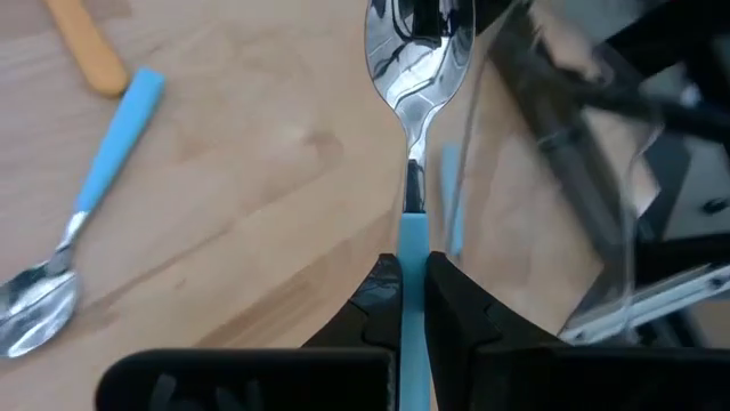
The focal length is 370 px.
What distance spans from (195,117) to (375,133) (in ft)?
0.425

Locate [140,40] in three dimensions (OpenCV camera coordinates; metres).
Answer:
(-0.138, -0.102, 0.222)

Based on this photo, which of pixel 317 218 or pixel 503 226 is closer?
pixel 317 218

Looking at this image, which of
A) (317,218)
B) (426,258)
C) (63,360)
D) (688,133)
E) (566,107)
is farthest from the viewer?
(566,107)

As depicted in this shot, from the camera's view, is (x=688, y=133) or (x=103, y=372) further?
(x=688, y=133)

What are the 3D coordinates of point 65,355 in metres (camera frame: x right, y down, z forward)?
(-0.146, 0.071, 0.177)

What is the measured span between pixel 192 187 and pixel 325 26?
16.4cm

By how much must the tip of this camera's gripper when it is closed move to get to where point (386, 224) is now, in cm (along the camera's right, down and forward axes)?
(0.3, -0.8, 16.9)

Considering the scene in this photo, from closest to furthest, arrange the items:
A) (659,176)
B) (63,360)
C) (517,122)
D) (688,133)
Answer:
1. (63,360)
2. (688,133)
3. (517,122)
4. (659,176)

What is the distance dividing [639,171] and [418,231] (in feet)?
1.659

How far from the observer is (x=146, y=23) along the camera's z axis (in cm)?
22.6

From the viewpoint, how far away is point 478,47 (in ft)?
1.226

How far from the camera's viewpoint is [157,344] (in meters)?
0.195

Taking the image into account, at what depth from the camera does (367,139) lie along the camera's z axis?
28.7cm

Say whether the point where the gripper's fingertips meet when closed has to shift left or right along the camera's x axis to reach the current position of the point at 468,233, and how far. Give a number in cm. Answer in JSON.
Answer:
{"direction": "right", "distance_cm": 7.5}

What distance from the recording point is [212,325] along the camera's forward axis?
0.687ft

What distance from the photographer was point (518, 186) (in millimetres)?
360

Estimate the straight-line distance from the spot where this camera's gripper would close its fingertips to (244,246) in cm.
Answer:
14.5

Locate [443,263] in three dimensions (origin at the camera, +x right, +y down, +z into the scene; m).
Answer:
(0.019, 0.014, 0.096)

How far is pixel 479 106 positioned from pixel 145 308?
317 mm

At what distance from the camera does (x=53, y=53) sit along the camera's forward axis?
19.9cm

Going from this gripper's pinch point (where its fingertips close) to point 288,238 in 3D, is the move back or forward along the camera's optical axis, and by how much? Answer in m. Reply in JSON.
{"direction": "forward", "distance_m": 0.131}

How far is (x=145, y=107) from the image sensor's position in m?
0.208

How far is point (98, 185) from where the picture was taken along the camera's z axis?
0.193 m

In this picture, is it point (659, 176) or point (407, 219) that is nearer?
point (407, 219)

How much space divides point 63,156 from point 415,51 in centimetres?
19.5

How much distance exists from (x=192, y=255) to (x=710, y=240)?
0.421 m
